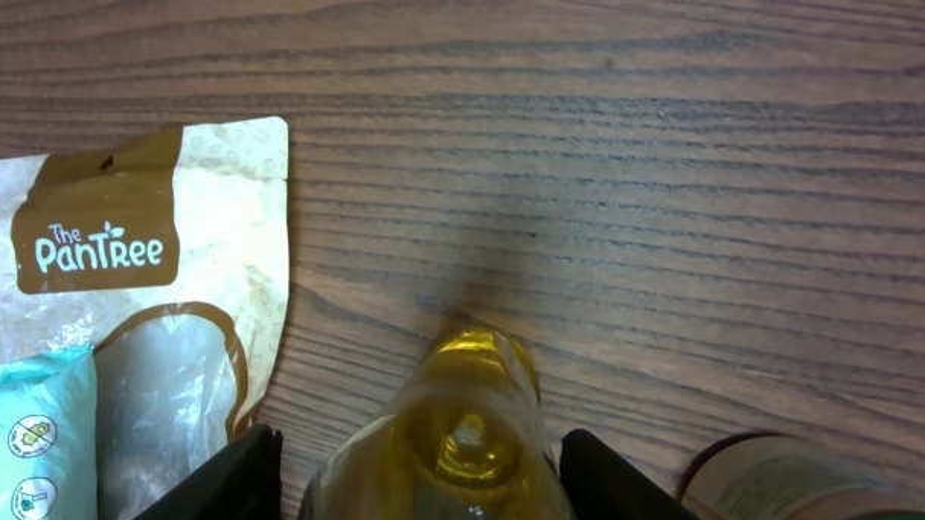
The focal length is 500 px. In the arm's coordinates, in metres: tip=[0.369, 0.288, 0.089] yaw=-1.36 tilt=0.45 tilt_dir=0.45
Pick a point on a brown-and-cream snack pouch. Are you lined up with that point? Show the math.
Brown-and-cream snack pouch: pixel (121, 249)
Going straight down, the gripper lands at: (461, 365)
Gap right in the picture ≈ -0.133 m
Gap up in the picture ≈ 0.044 m
Picture right, in the arm's axes = (cos(yaw), sin(yaw)) = (cos(-1.36), sin(-1.36)) = (0.209, -0.978)
Picture up, in the arm's axes = (-sin(yaw), cos(yaw)) = (0.978, 0.209)
Move = gap right * picture right + gap up * picture up = -0.133 * (0.209, -0.978) + 0.044 * (0.978, 0.209) = (0.015, 0.139) m
Target = tip + move = (0.369, 0.288) + (0.015, 0.139) = (0.384, 0.427) m
Distance to move = sqrt(0.015^2 + 0.139^2) = 0.140 m
Lined up (within 0.02 m)? 0.140 >= 0.02, so no
